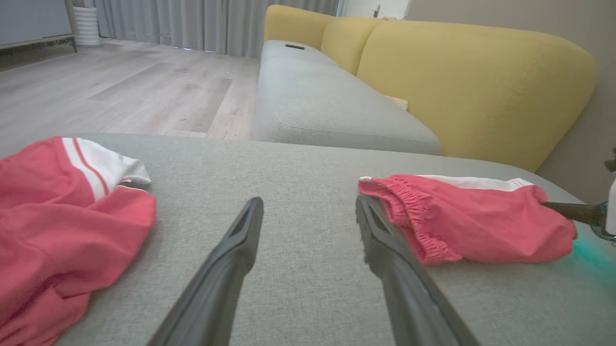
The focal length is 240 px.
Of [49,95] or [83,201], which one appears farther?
[49,95]

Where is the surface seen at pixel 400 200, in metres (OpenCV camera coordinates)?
(0.103, 0.019, 0.261)

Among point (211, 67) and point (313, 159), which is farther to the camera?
point (211, 67)

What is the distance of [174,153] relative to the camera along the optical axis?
333 millimetres

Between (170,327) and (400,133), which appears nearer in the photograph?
(170,327)

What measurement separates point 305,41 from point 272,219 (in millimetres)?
2833

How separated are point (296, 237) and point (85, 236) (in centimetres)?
16.3

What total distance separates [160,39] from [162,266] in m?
4.022

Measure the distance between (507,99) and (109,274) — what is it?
86.9 cm

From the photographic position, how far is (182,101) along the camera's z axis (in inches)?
60.09

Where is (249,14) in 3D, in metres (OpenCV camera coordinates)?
(-0.790, -2.291, 3.121)

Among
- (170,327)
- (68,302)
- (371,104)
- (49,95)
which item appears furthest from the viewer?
(49,95)

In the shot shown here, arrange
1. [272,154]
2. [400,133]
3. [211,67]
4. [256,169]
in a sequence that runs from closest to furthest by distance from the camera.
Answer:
[256,169], [272,154], [400,133], [211,67]

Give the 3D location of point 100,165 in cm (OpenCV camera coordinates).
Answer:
(-20.1, -1.8, 22.2)

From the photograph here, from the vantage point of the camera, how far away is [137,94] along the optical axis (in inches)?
59.43

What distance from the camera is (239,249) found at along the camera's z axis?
3.04 inches

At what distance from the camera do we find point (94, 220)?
0.525 ft

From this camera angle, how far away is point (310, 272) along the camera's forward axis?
20.8 cm

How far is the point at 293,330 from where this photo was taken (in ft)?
0.556

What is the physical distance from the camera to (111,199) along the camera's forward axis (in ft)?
0.627

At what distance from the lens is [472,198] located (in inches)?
10.97

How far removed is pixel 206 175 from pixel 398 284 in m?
0.279

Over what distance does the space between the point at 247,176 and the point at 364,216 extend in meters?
0.238
